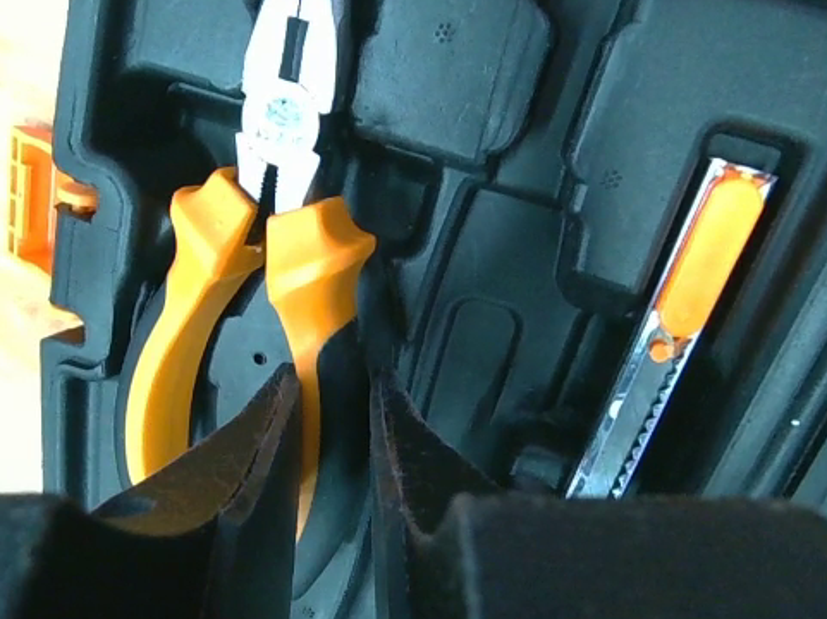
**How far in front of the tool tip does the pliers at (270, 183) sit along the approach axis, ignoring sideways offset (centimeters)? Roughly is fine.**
2 centimetres

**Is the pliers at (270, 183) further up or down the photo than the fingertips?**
up

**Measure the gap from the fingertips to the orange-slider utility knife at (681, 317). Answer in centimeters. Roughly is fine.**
7 centimetres

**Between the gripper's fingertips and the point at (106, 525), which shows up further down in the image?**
the point at (106, 525)

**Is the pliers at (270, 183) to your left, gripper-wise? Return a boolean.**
true

